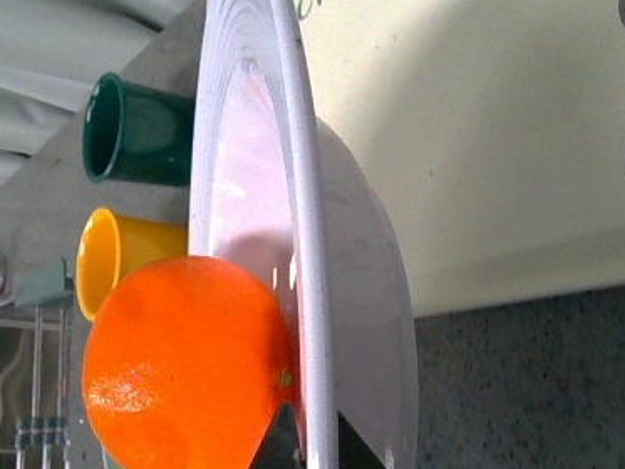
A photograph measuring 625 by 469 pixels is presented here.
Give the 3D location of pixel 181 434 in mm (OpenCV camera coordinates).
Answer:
(-29, 45, 145)

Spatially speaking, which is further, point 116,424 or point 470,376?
point 470,376

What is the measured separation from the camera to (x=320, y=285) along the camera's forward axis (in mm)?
82

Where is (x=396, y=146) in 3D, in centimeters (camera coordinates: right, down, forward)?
(3.7, -3.9, 30.8)

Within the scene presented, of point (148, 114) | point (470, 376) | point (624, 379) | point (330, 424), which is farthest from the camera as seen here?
point (148, 114)

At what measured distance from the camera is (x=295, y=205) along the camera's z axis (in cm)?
8.5

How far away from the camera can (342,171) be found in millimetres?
139

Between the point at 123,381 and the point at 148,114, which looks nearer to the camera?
the point at 123,381

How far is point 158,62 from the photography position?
539 millimetres

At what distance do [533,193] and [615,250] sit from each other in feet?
0.123

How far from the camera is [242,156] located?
0.219 meters

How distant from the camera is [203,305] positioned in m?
0.153

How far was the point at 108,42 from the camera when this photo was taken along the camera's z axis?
1.829 feet

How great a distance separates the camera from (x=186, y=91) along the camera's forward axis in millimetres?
492

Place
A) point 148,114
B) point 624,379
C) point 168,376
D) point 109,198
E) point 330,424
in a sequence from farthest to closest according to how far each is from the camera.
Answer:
point 109,198 > point 148,114 > point 624,379 > point 168,376 > point 330,424

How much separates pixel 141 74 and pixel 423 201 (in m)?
0.356

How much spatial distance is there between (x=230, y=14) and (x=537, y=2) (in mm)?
133

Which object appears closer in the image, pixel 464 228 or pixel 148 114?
pixel 464 228

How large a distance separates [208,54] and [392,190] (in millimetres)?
120

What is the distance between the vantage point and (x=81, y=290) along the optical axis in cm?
43.1

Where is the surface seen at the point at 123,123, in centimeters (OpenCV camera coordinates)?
(-11.9, -7.0, 41.2)

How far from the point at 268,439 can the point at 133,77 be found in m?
0.538

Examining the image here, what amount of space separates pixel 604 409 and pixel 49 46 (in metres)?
0.499
